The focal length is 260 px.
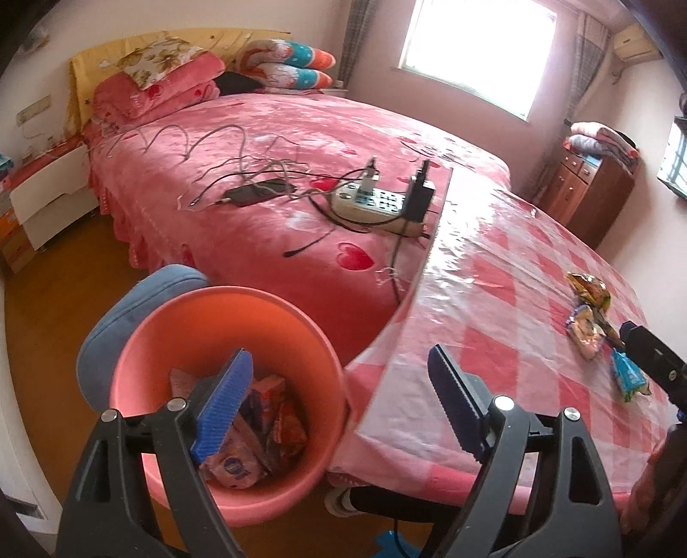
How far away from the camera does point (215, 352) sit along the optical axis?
29.7cm

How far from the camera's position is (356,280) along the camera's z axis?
320 millimetres

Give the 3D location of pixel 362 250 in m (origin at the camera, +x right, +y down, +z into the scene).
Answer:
(0.031, -0.041, 0.365)

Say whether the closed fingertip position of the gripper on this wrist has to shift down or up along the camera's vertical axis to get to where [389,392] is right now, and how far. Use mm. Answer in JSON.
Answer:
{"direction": "down", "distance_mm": 31}

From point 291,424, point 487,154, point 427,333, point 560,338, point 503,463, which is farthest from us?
point 487,154

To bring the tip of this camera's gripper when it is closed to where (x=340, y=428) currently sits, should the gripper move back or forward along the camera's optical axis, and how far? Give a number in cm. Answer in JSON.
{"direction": "forward", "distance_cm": 5.3}

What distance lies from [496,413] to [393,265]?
11.69 inches

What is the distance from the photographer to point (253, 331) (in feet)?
0.954

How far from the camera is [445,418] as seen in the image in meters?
0.133

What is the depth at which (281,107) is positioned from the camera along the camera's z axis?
1066mm

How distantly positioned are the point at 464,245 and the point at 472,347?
0.447 feet

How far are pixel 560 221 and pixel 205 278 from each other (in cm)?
198.6

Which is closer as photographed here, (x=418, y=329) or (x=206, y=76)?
(x=418, y=329)

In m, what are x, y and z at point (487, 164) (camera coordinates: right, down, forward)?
(0.707, -0.556, 1.029)

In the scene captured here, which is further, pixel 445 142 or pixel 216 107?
pixel 445 142

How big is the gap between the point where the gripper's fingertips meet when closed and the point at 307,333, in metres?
0.123

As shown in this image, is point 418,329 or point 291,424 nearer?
point 418,329

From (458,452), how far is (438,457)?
0.014 metres

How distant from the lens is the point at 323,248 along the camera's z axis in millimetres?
355

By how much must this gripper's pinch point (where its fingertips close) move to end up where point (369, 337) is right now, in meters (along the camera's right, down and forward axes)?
(0.034, 0.031, 0.166)

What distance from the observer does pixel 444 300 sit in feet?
0.667

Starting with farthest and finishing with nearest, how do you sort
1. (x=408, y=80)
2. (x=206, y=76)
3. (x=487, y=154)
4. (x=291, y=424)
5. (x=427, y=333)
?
(x=408, y=80)
(x=487, y=154)
(x=206, y=76)
(x=291, y=424)
(x=427, y=333)

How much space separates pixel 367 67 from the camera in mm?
2171

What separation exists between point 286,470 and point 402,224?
16.42 inches

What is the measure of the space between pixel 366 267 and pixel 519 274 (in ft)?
0.635

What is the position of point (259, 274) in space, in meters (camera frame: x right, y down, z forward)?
(-0.109, -0.007, 0.348)

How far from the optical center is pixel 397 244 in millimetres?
403
